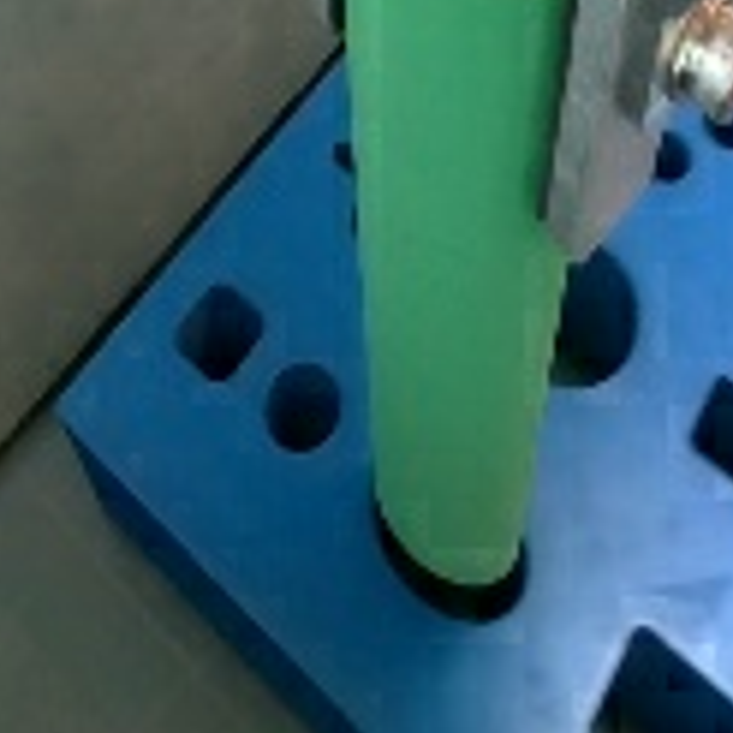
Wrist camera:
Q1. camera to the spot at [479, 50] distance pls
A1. Around 5.0 in.

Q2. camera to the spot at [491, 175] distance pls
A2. Around 5.6 in.

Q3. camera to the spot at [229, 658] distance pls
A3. Around 11.6 in.

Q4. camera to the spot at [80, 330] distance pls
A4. Around 13.1 in.

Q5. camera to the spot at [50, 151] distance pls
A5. Around 12.8 in.

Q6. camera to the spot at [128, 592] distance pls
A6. Around 12.0 in.

